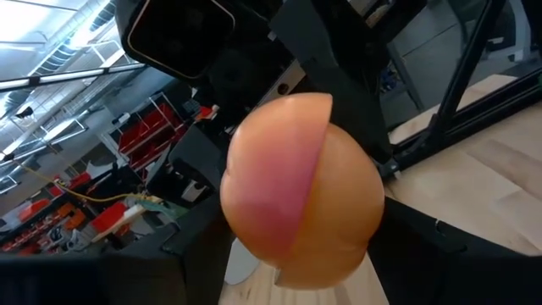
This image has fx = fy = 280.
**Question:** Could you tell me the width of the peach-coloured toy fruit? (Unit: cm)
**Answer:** 4.3 cm.

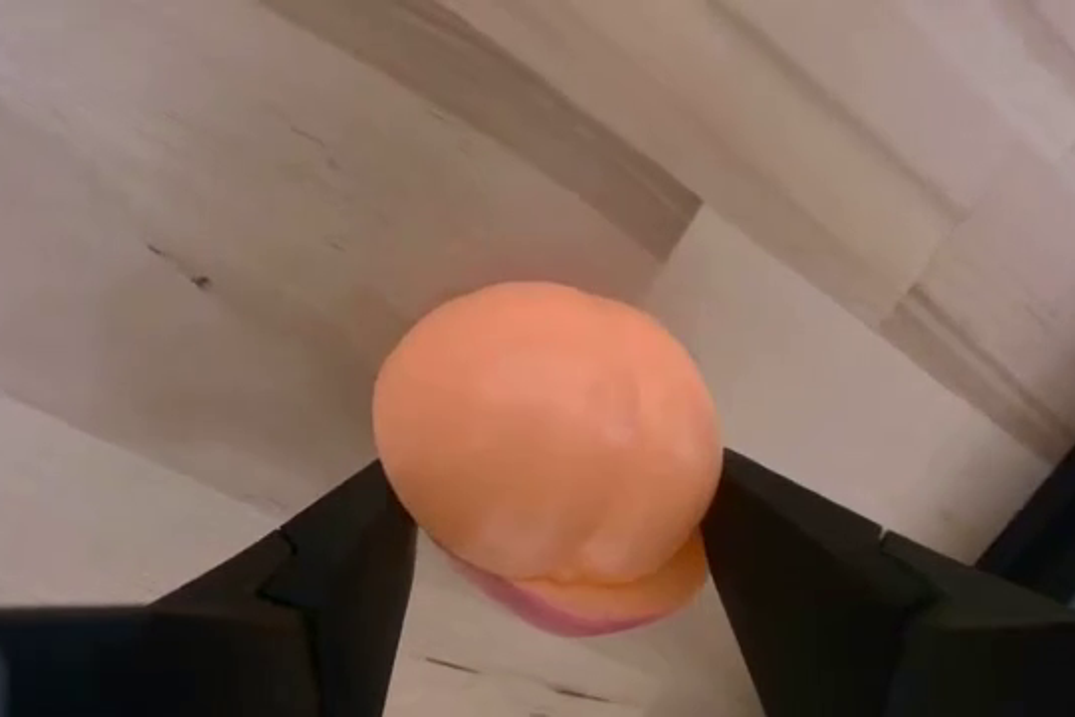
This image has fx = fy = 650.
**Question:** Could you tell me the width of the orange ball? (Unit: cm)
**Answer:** 5.7 cm.

